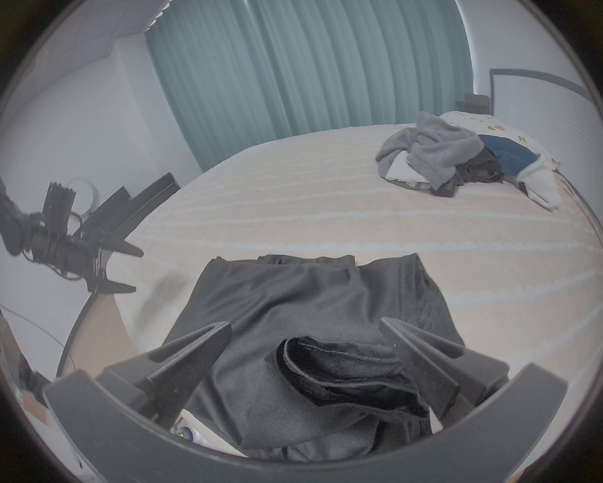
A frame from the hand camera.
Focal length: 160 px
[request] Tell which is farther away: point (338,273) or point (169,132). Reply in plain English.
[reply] Checking point (338,273) against point (169,132), the farther from the camera turns out to be point (169,132).
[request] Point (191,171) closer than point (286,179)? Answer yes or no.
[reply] no
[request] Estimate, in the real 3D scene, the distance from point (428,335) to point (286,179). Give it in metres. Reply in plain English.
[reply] From point (428,335) to point (286,179) it is 0.479 m.
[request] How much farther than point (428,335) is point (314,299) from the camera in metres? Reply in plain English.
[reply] Relative to point (428,335), point (314,299) is further back by 0.102 m.
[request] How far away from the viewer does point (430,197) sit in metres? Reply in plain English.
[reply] The camera sees point (430,197) at a depth of 0.251 m.
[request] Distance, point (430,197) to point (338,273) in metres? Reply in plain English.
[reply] Taking depth into account, point (430,197) and point (338,273) are 0.245 m apart.
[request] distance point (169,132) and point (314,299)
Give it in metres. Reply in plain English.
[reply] The vector from point (169,132) to point (314,299) has a length of 2.762 m.
